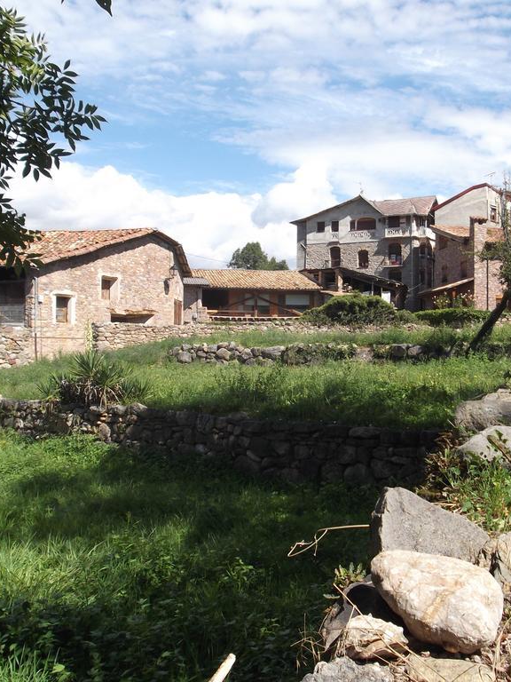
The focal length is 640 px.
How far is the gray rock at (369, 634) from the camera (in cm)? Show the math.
Endpoints: (341, 640), (408, 640)
Physical span: about 25.3 cm
Span in the image = 408 - 341 = 67 px
Distance from the camera = focal length * physical span / span in the image = 640 * 25.3 / 67 = 241.7 cm
